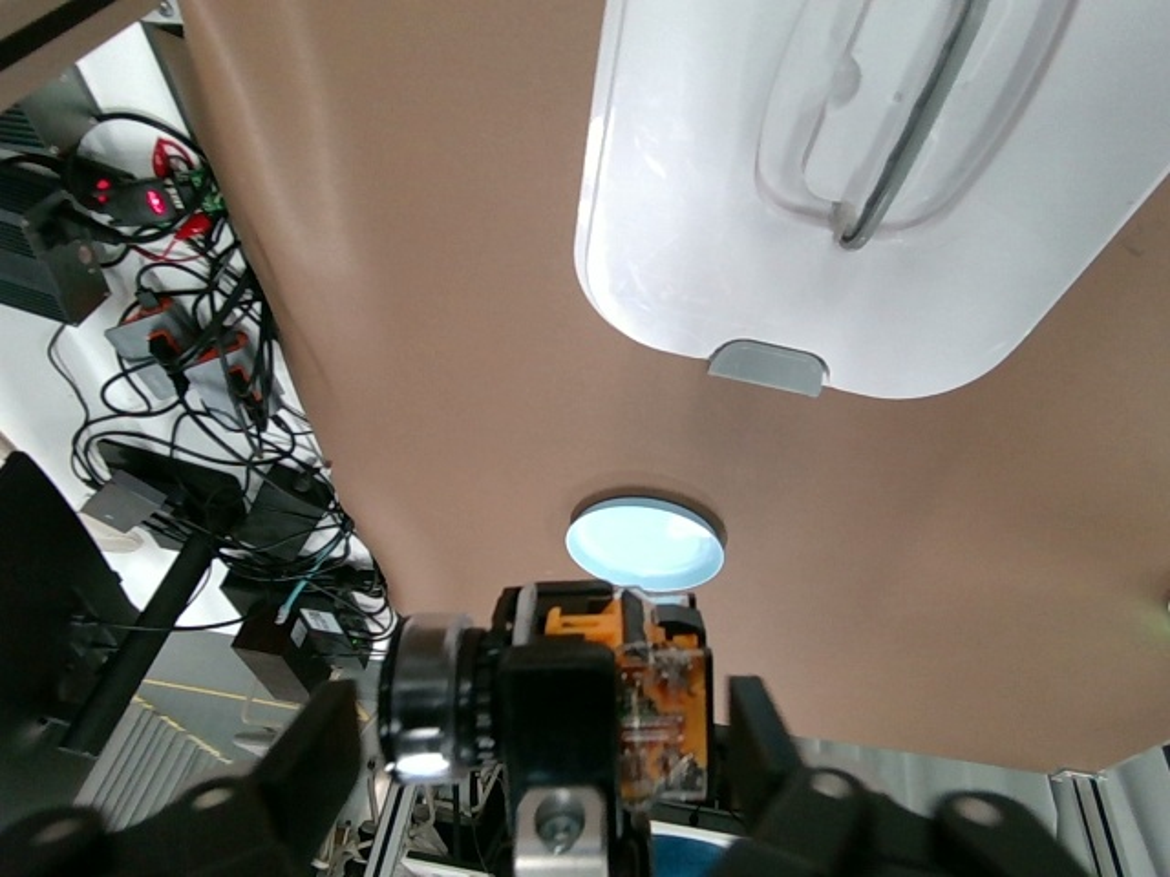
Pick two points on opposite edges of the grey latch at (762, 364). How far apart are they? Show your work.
True size ~ 6.5 cm
Edges: (713, 354), (828, 378)
Size in pixels = sqrt((828 - 713)**2 + (378 - 354)**2) = 117 px
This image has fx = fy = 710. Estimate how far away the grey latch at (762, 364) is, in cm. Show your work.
Depth = focal length * true size / size in pixels = 710 * 6.5 / 117 = 39.4 cm
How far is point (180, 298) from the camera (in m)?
0.670
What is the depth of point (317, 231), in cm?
57.0
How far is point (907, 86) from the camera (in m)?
0.279
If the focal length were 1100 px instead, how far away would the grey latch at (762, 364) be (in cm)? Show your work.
Depth = focal length * true size / size in pixels = 1100 * 6.5 / 117 = 61.1 cm
